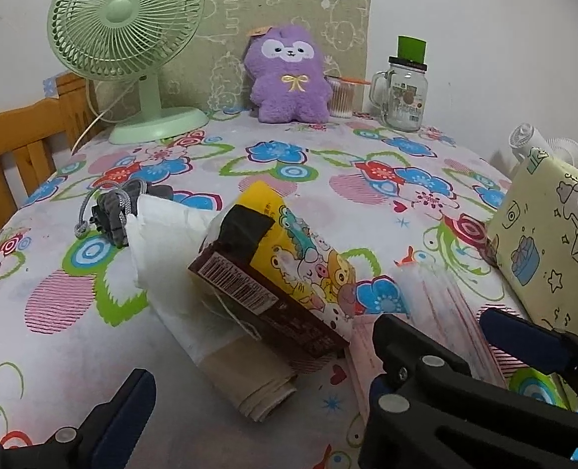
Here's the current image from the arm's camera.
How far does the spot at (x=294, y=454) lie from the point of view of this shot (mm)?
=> 97 millimetres
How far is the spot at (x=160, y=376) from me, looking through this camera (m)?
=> 0.121 metres
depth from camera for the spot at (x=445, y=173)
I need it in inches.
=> 14.5 inches
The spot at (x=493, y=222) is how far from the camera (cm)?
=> 20.7 centimetres
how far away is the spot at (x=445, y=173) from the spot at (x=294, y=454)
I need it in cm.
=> 38.1 centimetres
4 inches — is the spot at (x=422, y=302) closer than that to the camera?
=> no
